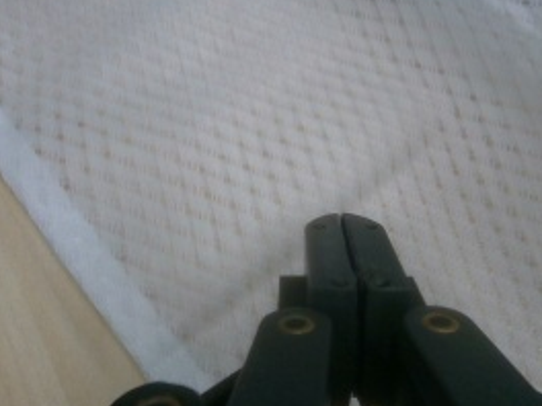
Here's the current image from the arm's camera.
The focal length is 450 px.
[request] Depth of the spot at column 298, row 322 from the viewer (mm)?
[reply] 71 mm
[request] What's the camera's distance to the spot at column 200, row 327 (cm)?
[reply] 11.6 cm
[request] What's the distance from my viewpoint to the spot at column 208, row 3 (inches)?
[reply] 6.4 in
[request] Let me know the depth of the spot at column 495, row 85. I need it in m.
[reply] 0.147 m
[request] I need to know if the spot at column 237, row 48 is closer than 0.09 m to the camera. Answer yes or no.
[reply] No
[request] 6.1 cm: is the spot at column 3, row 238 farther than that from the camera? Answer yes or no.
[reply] Yes
